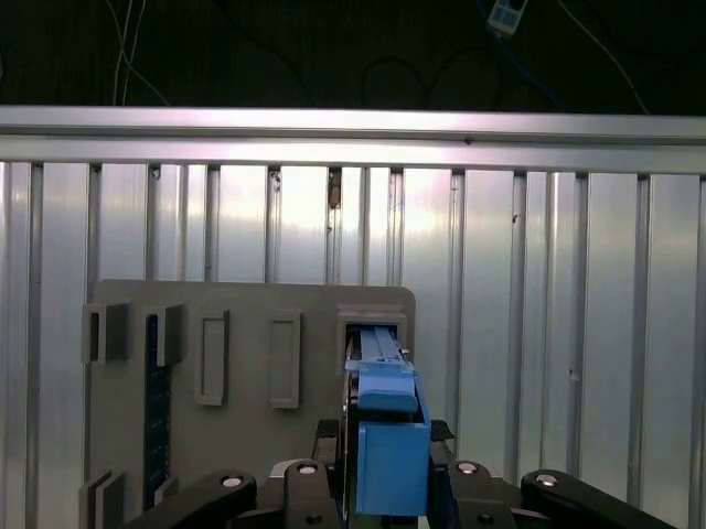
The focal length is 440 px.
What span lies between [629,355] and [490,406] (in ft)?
0.314

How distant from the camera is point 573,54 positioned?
1086mm

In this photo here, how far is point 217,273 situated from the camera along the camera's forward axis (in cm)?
28.6

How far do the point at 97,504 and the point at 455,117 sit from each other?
0.324 metres

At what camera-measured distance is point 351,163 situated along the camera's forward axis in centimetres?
28.4

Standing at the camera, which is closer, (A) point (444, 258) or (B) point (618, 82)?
(A) point (444, 258)

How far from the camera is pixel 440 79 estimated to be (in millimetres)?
1089

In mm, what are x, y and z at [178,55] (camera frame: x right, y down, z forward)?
(-442, -551, 1107)

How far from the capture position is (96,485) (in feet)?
0.870

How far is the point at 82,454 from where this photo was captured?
0.941 feet

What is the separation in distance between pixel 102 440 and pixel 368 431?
0.236 metres

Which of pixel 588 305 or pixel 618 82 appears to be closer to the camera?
pixel 588 305

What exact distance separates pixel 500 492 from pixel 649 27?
1.379 meters

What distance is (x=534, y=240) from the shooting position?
282mm

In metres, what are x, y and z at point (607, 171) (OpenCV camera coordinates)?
(0.165, -0.064, 0.280)

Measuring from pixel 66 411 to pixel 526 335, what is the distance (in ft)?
1.008

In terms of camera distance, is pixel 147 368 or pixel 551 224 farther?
pixel 551 224

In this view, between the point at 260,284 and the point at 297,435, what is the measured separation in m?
0.098

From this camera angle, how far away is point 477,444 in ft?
0.925

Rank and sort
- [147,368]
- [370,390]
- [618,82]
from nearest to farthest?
[370,390] → [147,368] → [618,82]

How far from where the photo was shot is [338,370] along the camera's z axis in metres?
0.270

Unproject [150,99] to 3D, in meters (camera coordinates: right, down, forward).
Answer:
(-0.514, -0.439, 1.111)

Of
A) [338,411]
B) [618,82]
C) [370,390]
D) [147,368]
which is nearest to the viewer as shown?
[370,390]
